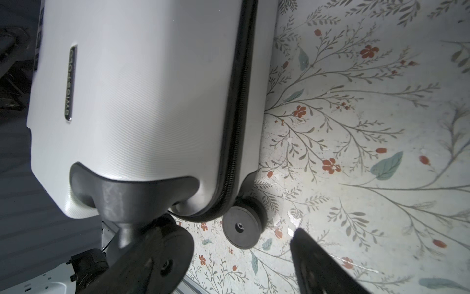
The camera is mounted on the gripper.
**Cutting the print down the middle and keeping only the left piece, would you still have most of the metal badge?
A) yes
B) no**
A

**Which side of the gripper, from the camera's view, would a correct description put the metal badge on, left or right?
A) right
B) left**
B

